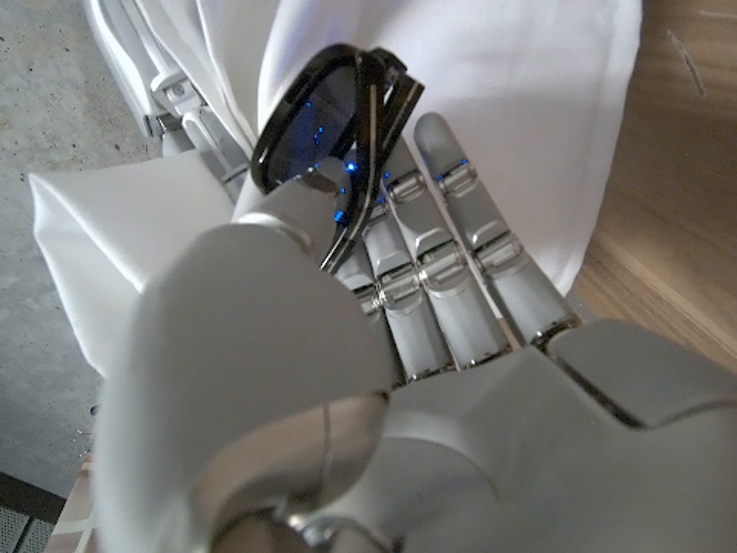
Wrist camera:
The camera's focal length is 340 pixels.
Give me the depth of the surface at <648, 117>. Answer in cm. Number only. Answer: 19.6
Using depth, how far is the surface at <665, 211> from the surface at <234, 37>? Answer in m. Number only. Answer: 0.245
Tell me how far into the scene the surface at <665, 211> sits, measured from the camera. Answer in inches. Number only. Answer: 7.9
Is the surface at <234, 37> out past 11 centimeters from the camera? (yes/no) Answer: Yes
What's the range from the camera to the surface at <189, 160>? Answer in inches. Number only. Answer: 6.2
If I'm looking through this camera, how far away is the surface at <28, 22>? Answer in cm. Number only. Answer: 55.9
